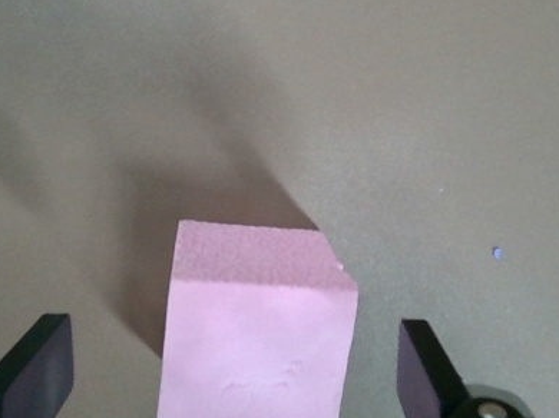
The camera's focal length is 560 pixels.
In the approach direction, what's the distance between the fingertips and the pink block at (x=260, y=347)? about 0.012 m
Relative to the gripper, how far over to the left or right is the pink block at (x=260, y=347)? 0.007 m right
